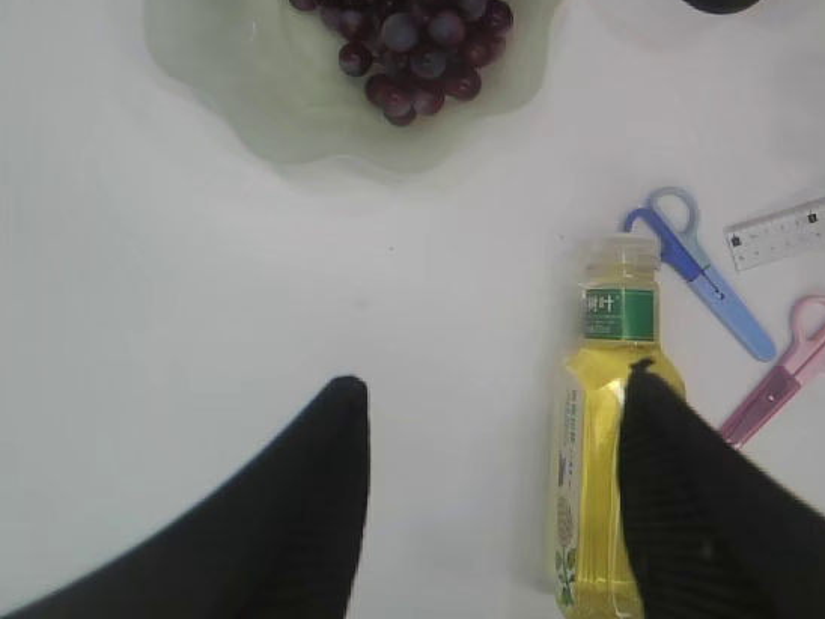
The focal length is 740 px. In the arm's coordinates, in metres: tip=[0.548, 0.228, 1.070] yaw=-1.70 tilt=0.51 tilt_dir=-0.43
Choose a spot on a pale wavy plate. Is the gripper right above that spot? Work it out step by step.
Pale wavy plate: pixel (226, 62)
Spot straight below the gripper: (401, 348)
Gap right in the picture ≈ -0.098 m
Gap up in the picture ≈ 0.154 m
Picture right, in the arm's axes = (cos(yaw), sin(yaw)) = (cos(-1.70), sin(-1.70)) = (-0.129, -0.992)
Picture up, in the arm's axes = (-sin(yaw), cos(yaw)) = (0.992, -0.129)
Move = gap right · picture right + gap up · picture up = -0.098 · (-0.129, -0.992) + 0.154 · (0.992, -0.129) = (0.165, 0.077) m
Target = tip + move = (0.548, 0.228) + (0.165, 0.077) = (0.713, 0.305) m
Length of the move = √(0.165² + 0.077²) = 0.182 m
Lined up (within 0.02 m)? 0.182 ≥ 0.02, so no
